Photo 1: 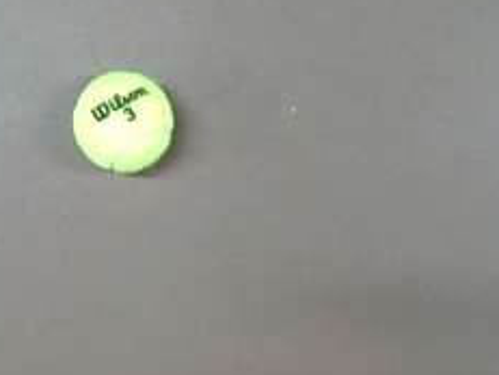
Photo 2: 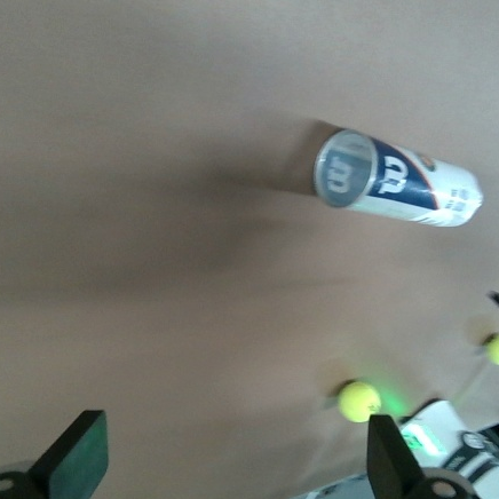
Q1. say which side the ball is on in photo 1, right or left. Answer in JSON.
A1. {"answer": "left"}

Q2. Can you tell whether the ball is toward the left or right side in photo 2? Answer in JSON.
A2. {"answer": "right"}

